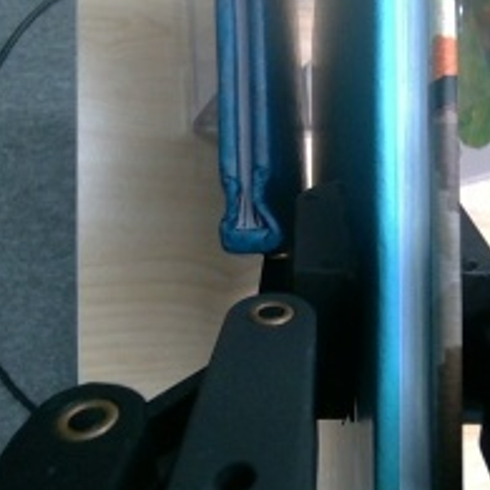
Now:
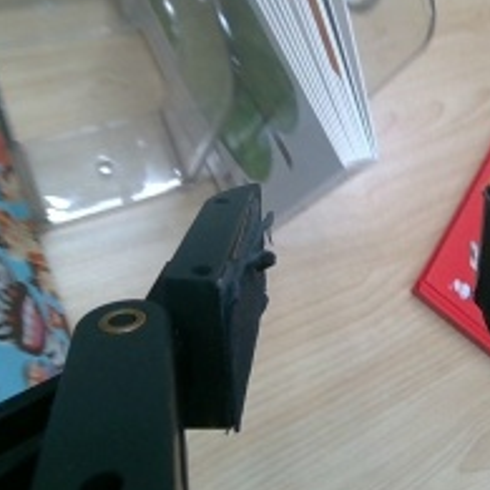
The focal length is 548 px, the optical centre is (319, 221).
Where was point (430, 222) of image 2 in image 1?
out of view
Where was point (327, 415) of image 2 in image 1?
hidden
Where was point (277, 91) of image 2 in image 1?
out of view
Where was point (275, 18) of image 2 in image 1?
out of view
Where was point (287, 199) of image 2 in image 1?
out of view
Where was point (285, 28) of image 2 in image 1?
out of view
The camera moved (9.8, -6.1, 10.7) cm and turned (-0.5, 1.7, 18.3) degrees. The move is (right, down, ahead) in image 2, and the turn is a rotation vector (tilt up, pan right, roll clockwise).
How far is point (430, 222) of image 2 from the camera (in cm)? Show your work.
Match in image 1: out of view, so can't triangulate
Depth ~ 36.6 cm
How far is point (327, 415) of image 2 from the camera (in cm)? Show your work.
Match in image 1: hidden, so can't triangulate
Depth ~ 30.7 cm
